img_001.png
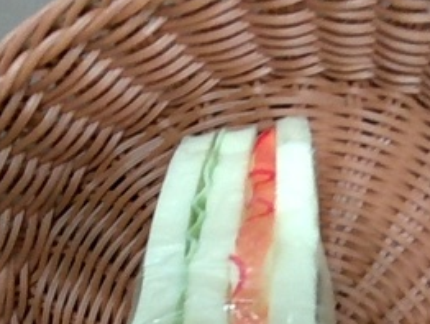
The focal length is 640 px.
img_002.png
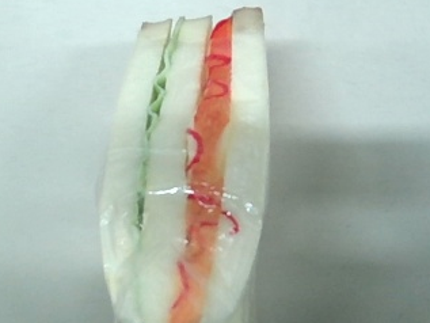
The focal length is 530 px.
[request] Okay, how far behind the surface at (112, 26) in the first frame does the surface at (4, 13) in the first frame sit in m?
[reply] 0.063 metres behind.
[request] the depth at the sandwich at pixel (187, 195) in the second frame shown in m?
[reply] Looks like 0.146 metres.
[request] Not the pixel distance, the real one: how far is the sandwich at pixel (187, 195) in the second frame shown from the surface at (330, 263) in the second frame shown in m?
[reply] That's roughly 0.143 metres.
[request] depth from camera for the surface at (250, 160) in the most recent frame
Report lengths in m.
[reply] 0.153 metres or so.
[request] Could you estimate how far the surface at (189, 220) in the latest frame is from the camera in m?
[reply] Estimated at 0.143 metres.
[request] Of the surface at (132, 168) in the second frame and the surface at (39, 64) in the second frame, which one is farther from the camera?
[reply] the surface at (39, 64) in the second frame
